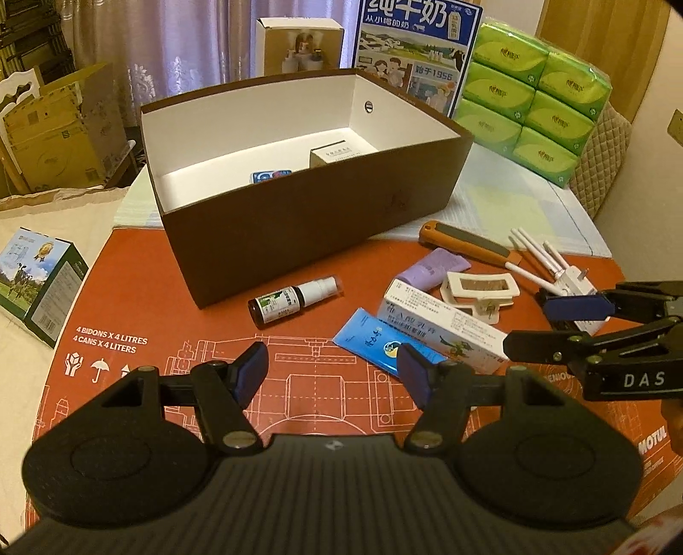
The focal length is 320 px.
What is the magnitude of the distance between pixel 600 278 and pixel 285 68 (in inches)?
24.06

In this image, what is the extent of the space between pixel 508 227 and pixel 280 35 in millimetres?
456

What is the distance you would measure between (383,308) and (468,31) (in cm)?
54.7

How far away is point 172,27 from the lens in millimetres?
1014

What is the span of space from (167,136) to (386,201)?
0.303 metres

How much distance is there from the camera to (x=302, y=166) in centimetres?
43.8

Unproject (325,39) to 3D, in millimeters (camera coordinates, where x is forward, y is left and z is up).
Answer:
(421, 13, 378)

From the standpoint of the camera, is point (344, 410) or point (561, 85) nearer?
point (344, 410)

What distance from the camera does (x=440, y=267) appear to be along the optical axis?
0.321 m

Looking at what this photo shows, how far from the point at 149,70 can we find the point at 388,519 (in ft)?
5.912

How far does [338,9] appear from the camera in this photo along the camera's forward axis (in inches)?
40.72

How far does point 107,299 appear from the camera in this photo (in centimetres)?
27.5

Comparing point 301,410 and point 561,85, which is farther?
point 561,85

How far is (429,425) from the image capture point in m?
0.065

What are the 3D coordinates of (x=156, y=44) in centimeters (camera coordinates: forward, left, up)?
(106.6, 85.5, 109.3)

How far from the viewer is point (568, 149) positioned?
44.9 cm

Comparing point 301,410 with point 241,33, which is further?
point 241,33

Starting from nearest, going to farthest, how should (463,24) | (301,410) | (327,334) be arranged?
(301,410)
(327,334)
(463,24)

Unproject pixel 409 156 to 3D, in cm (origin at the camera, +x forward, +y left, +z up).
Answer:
(28.8, -7.3, 11.0)

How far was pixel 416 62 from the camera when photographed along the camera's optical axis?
50.5 centimetres

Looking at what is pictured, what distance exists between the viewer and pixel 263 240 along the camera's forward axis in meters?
0.265

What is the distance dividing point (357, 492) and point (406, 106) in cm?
45.2

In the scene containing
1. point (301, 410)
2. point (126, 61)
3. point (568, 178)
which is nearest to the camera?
point (301, 410)
